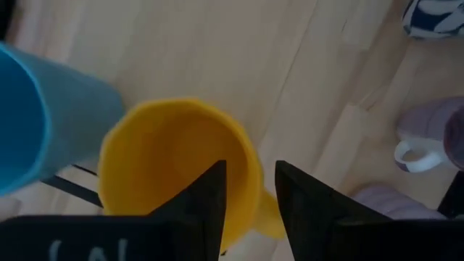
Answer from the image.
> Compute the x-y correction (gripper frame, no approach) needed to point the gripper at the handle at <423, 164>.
Right 21.3 centimetres, down 7.4 centimetres
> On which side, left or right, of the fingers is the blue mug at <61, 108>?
Left
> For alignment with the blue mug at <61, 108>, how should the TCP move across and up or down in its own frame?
Left 11.1 centimetres, up 2.2 centimetres
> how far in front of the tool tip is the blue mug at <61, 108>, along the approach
3.6 centimetres
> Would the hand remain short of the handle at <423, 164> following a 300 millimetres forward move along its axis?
Nope
